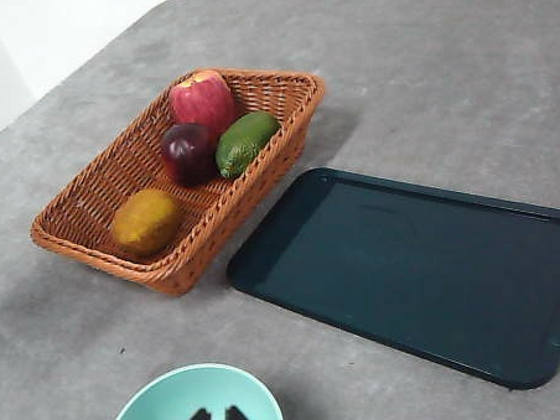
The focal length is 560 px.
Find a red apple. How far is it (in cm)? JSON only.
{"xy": [202, 100], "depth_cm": 58.2}
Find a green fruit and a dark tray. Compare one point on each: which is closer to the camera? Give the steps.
Green fruit: pixel (244, 143), depth ≈ 53.4 cm
Dark tray: pixel (415, 273), depth ≈ 44.2 cm
Comparison: 44.2 < 53.4
Closer: dark tray
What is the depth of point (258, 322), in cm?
46.2
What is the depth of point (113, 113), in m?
0.775
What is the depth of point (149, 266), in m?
0.450
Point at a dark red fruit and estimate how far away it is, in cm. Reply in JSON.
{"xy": [187, 150], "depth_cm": 55.2}
